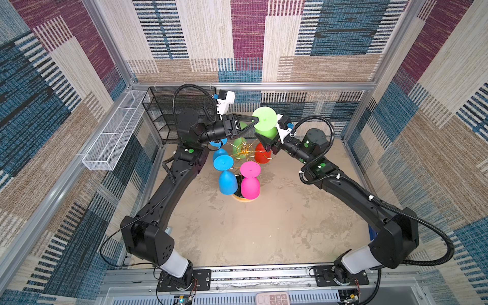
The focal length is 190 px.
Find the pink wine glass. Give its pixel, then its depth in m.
(250, 169), 0.710 m
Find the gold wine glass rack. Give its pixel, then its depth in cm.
(243, 154), 77.7 cm
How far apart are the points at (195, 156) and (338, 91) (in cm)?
87.3
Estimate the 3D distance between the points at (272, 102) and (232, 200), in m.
0.575
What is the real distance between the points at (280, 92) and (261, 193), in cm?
54.0
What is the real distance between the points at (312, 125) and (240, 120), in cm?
73.9
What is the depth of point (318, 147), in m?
0.541
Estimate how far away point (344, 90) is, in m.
1.017
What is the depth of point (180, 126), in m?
0.494
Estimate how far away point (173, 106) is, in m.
0.610
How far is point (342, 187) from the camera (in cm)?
52.0
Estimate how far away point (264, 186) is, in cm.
102.5
